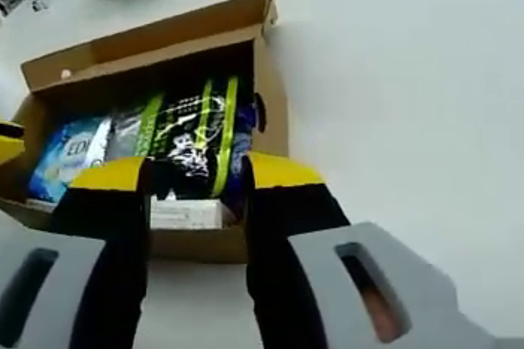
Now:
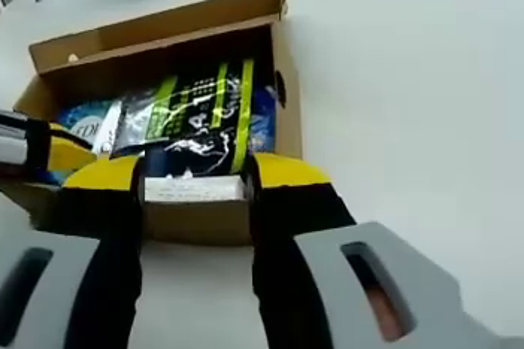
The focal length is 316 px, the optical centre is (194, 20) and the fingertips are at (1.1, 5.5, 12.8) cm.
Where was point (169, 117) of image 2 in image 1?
[155, 136]
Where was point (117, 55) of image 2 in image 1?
[106, 73]
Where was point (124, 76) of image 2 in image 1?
[113, 93]
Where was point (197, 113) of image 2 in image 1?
[181, 133]
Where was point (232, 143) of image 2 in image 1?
[214, 166]
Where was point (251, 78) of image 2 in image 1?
[235, 96]
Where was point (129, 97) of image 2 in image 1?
[117, 114]
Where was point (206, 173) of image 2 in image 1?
[190, 196]
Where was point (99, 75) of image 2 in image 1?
[89, 92]
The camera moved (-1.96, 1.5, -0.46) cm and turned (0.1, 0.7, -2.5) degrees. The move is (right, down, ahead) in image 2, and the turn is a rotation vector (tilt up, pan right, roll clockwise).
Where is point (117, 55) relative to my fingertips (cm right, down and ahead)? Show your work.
Match in image 1: (106, 73)
Lens distortion: too large to triangulate
Depth by eye ≈ 31.2 cm
Right of the camera ≈ -7.8 cm
Down from the camera ≈ 3.6 cm
From the fingertips = (right, down, depth) − fingertips = (-7.8, 3.6, 31.2) − (1.1, 5.5, 12.8) = (-8.9, -1.9, 18.4) cm
Between the fingers? no
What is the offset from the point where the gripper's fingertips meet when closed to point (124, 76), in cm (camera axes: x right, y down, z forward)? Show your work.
Match in image 1: (113, 93)
Lens distortion: too large to triangulate
Depth by eye ≈ 32.3 cm
Right of the camera ≈ -7.3 cm
Down from the camera ≈ 5.9 cm
From the fingertips = (right, down, depth) − fingertips = (-7.3, 5.9, 32.3) − (1.1, 5.5, 12.8) = (-8.4, 0.4, 19.5) cm
Between the fingers? no
